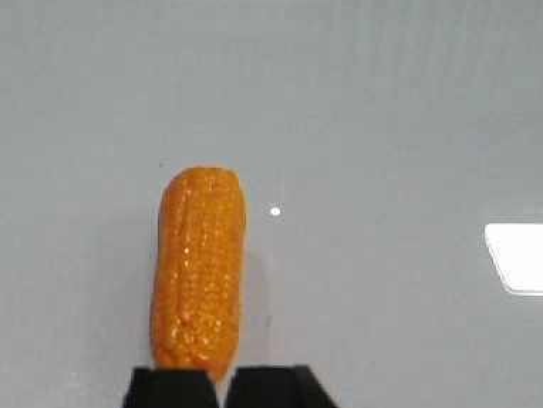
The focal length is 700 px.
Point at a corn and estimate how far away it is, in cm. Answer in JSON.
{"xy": [195, 312], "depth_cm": 28.3}
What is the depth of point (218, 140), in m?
0.468
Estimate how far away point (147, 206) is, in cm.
40.7
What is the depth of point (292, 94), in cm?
52.0
